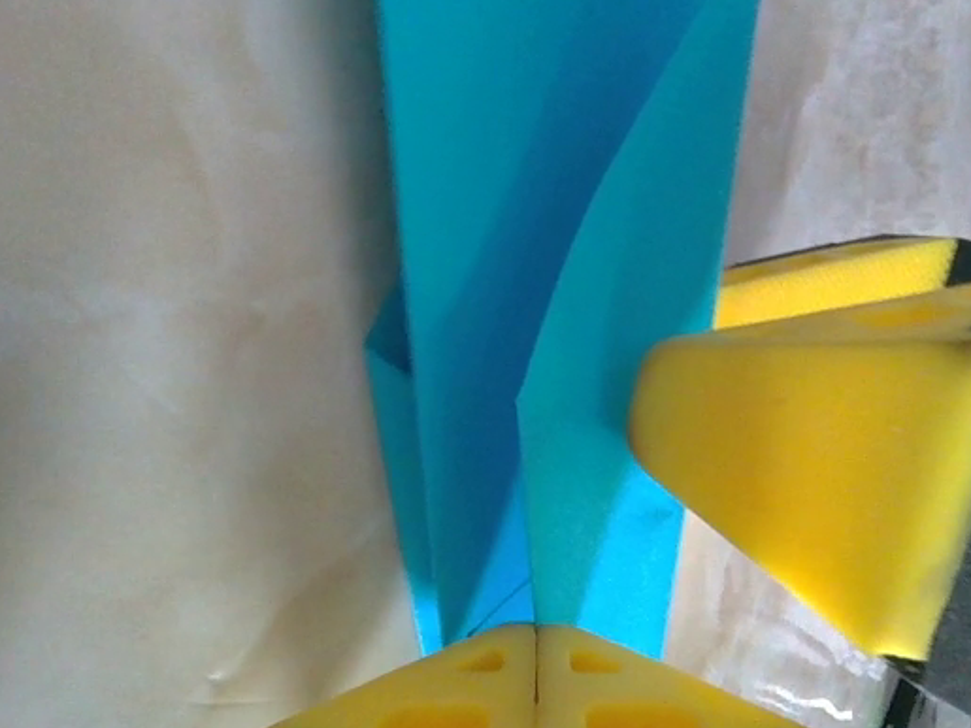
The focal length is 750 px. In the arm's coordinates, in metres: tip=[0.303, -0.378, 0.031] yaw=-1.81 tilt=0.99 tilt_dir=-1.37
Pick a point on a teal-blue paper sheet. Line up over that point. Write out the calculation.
Teal-blue paper sheet: at (566, 70)
Going straight down, the gripper lands at: (453, 636)
Gap right in the image ≈ 0.008 m
Gap up in the image ≈ 0.075 m
Image right, in the arm's axes = (cos(yaw), sin(yaw)) = (cos(-1.81), sin(-1.81)) = (-0.237, -0.972)
Image up, in the arm's axes = (-sin(yaw), cos(yaw)) = (0.972, -0.237)
Move = gap right × image right + gap up × image up = 0.008 × (-0.237, -0.972) + 0.075 × (0.972, -0.237) = (0.071, -0.026) m
Target = tip + move = (0.303, -0.378) + (0.071, -0.026) = (0.374, -0.404) m
Length of the move = √(0.071² + (-0.026)²) = 0.076 m
Lined up before the move (within 0.02 m)? 0.076 ≥ 0.02, so no
